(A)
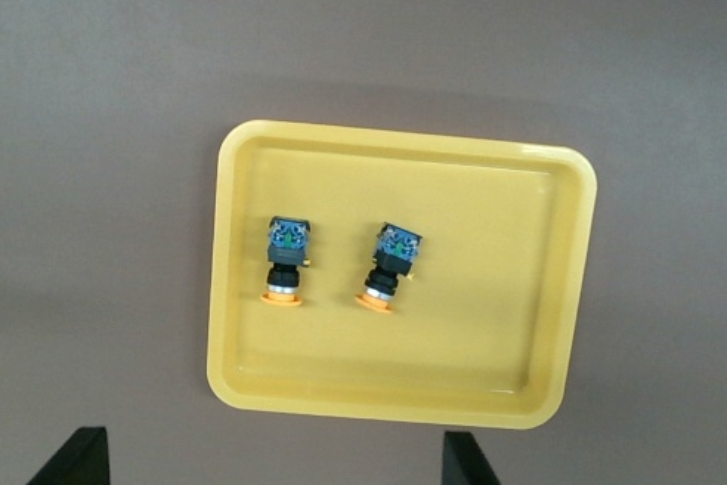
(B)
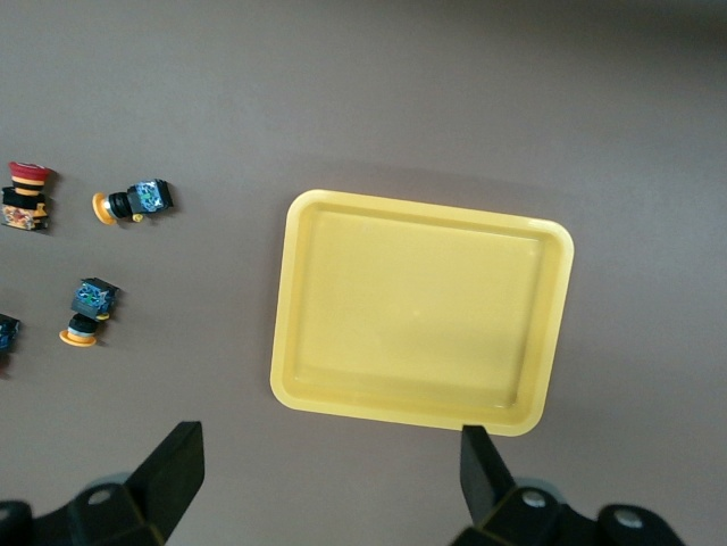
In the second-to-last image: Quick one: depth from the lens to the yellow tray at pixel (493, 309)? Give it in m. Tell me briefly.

Maybe 0.547 m.

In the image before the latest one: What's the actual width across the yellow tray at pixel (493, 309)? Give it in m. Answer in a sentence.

My estimate is 0.334 m.

